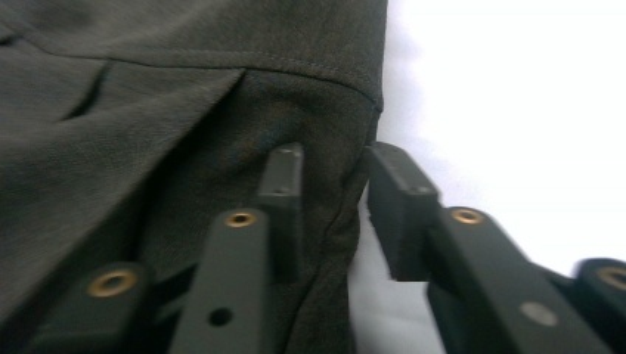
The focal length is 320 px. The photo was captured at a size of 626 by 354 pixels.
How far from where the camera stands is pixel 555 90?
132 mm

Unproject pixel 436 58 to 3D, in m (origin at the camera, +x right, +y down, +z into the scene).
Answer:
(0.059, -0.057, 0.152)

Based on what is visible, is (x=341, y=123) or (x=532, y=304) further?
(x=341, y=123)

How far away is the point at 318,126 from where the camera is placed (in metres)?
0.132

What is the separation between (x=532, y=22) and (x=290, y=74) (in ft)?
0.363

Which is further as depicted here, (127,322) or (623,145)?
(623,145)

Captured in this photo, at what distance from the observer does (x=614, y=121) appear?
4.81 inches

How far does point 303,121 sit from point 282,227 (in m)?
0.063

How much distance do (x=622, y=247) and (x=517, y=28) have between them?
0.321 ft

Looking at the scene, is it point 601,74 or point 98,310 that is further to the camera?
point 601,74

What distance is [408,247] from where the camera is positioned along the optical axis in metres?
0.082

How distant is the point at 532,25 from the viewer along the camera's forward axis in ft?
0.462

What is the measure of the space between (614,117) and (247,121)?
0.470ft

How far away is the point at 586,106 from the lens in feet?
0.415

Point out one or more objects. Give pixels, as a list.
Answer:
- hem (347, 199)

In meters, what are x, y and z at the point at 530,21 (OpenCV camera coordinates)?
(0.097, -0.070, 0.141)

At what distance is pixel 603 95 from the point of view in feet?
0.412

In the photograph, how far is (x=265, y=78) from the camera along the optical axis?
128 millimetres
